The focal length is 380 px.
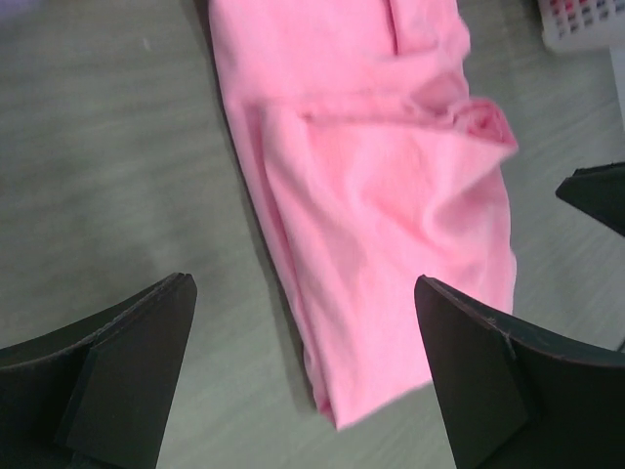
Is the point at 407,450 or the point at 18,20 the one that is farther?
the point at 407,450

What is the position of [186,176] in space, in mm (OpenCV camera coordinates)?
(-69, -33, 207)

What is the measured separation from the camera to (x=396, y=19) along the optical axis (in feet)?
0.88

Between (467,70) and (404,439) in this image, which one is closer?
(404,439)

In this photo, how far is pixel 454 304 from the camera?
0.11m

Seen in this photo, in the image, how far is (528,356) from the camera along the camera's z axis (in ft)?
0.24

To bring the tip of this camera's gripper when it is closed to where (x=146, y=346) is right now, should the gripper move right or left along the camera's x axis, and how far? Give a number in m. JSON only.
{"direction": "left", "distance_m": 0.042}

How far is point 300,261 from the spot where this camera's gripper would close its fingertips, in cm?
6.1

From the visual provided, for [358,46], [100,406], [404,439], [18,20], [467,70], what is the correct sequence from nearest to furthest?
[100,406], [18,20], [358,46], [404,439], [467,70]

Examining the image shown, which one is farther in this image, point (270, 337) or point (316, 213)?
point (270, 337)

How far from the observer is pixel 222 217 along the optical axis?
21.7cm

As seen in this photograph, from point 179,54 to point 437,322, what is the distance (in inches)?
7.41

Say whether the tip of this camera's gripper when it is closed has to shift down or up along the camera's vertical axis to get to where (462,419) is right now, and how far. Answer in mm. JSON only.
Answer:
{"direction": "down", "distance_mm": 32}

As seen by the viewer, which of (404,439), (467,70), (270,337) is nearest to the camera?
(270,337)

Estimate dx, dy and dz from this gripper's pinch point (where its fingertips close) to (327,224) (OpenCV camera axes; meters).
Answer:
(0.011, -0.025, 0.062)

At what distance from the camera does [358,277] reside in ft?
0.71

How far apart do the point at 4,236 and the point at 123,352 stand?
11.8 centimetres

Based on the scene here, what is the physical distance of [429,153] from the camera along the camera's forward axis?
0.23 m

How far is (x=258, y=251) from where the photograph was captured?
0.749 feet

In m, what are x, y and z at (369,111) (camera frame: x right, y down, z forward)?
(0.038, -0.083, 0.256)

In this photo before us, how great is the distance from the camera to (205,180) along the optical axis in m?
0.21

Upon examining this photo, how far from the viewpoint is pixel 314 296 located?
211mm

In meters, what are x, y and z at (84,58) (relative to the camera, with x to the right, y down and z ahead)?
(-0.110, -0.086, 0.182)

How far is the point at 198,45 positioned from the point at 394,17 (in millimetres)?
144

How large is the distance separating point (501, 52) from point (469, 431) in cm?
37.9

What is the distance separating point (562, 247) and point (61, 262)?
1.502 feet

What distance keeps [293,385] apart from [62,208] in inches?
6.35
